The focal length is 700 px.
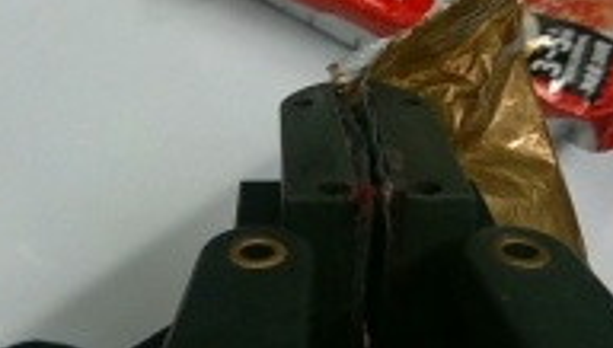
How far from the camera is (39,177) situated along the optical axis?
0.757 ft

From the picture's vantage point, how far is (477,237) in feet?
0.26

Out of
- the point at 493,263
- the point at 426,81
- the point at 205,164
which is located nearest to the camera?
the point at 493,263

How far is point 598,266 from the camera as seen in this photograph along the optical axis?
24.6cm

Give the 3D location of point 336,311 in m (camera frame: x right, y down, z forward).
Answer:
(0.004, 0.017, 0.086)

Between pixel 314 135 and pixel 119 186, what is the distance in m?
0.15

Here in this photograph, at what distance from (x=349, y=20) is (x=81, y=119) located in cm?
10.6

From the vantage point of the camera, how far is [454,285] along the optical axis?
0.252ft

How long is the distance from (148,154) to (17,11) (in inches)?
3.36

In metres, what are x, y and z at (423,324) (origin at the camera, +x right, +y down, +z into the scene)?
(0.014, 0.018, 0.086)

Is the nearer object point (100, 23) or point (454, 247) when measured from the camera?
point (454, 247)

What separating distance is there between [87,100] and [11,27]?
1.88 inches

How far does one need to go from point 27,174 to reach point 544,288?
0.20m

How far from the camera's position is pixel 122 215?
0.749 ft

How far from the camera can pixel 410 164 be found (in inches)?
3.45

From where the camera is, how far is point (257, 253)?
0.245 ft

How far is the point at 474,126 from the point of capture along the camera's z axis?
0.13m

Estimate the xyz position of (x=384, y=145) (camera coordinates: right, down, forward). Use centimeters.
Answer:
(1.0, -0.4, 9.2)

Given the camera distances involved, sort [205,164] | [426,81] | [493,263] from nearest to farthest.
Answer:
1. [493,263]
2. [426,81]
3. [205,164]

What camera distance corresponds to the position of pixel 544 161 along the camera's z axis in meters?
0.13

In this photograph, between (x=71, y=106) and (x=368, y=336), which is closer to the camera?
(x=368, y=336)

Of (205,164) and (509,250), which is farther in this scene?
(205,164)

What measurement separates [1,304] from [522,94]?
6.30 inches
